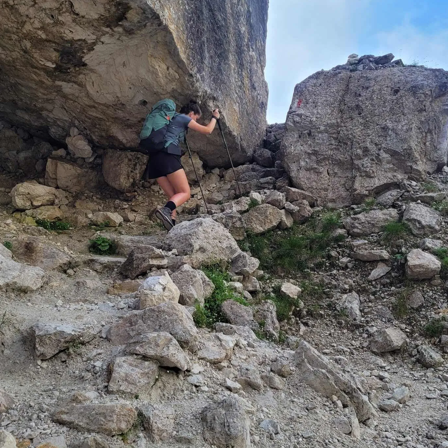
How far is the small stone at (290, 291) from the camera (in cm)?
597.3
